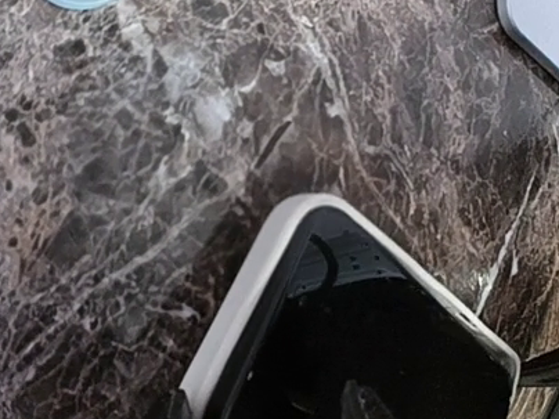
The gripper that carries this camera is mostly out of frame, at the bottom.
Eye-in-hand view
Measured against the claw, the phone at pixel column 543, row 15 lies right.
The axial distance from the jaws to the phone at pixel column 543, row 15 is 0.16m.
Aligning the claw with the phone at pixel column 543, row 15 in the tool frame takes 0.15m to the right and 0.07m up.
